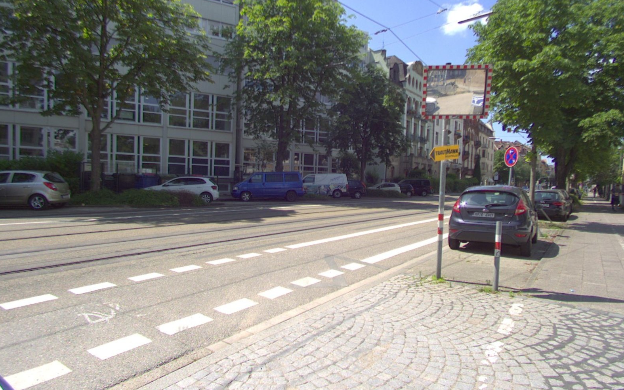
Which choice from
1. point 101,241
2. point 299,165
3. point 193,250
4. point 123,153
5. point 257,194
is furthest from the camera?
point 299,165

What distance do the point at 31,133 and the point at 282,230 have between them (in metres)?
26.0

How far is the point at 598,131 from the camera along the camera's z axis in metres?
22.2

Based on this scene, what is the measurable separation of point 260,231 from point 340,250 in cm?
359

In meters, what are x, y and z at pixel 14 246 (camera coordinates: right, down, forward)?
(-5.76, 0.97, 7.64)

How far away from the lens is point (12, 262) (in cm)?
628

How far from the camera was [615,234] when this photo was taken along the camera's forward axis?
43.8 ft

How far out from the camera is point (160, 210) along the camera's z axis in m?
17.3

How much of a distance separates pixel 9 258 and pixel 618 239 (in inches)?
586

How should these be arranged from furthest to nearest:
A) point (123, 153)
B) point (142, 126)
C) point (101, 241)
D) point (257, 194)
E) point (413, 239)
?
point (123, 153) > point (142, 126) > point (257, 194) > point (413, 239) > point (101, 241)

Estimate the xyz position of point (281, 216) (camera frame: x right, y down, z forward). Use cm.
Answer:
(-127, 87, 1636)

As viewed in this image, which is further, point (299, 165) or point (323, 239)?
point (299, 165)

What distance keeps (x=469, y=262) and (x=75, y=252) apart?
24.8 feet

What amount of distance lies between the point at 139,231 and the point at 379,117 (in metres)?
27.5

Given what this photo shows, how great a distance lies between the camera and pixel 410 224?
592 inches

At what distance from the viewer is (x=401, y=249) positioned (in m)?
9.29

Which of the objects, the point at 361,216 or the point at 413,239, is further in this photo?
the point at 361,216

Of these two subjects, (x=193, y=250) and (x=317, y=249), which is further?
(x=317, y=249)

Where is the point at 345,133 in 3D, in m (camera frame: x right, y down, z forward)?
(3.08, -5.50, 36.29)

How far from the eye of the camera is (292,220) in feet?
48.6

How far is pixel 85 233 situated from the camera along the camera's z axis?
9687 mm

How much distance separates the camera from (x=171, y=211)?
17.5m

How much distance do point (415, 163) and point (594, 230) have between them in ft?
153
